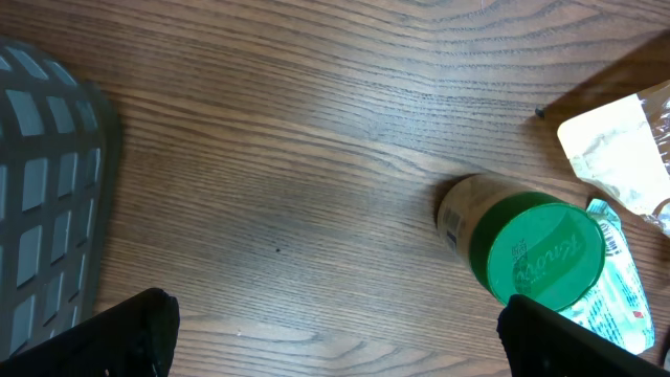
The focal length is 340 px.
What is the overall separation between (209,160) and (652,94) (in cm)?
28.1

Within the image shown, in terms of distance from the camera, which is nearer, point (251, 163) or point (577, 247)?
point (577, 247)

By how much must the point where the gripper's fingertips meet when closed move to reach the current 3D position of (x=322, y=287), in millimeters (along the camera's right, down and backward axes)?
(-10, 44, -174)

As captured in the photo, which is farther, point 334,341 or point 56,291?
point 334,341

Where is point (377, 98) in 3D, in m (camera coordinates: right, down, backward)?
(0.029, -0.064, -0.240)

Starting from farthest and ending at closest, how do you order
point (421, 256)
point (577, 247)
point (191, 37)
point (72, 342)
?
point (421, 256), point (191, 37), point (577, 247), point (72, 342)

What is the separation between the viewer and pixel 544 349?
0.251ft

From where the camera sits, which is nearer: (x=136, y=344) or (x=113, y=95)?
(x=136, y=344)

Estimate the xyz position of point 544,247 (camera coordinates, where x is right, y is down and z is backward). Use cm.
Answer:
(11.1, 3.1, -18.0)

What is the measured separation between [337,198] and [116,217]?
0.164 metres

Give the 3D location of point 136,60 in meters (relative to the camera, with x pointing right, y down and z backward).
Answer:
(-0.135, -0.087, -0.228)

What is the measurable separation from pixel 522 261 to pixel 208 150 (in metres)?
0.211

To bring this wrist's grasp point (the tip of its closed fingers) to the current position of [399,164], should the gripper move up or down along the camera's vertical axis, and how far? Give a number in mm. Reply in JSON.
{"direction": "up", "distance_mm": 52}

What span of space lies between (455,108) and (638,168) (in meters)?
0.118

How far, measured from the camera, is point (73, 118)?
0.171 m

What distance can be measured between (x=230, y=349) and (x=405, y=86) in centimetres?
24.8

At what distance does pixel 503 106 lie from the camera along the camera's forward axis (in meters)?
0.245

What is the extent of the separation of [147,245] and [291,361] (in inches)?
5.87

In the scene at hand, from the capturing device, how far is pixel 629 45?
0.786 feet

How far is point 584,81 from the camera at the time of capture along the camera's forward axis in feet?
0.799

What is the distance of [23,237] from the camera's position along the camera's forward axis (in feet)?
0.479

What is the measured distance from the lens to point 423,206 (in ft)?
0.849

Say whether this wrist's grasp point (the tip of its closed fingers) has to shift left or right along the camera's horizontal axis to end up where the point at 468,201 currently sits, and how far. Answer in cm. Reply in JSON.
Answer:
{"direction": "right", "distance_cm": 8.6}

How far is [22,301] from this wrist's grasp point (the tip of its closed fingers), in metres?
0.157

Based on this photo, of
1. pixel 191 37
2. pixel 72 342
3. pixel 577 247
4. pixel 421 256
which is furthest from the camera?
pixel 421 256

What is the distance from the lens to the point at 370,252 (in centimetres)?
26.5

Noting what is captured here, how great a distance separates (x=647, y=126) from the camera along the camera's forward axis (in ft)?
0.660
